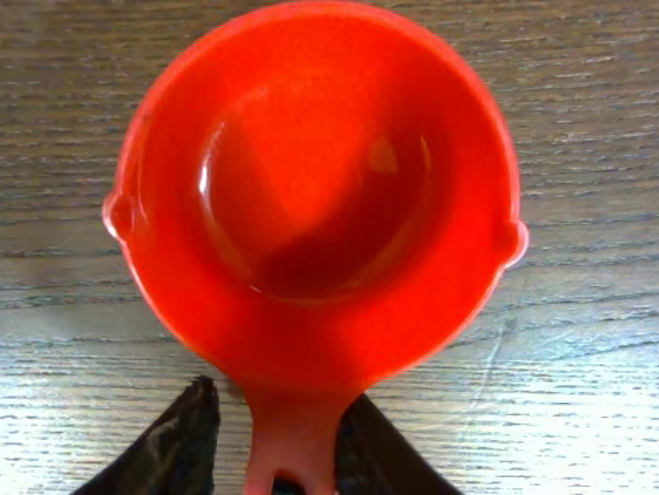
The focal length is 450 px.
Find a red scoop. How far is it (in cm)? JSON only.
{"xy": [315, 224], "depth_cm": 9.0}
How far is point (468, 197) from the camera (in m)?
0.08
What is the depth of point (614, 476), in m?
0.11
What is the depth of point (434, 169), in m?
0.08
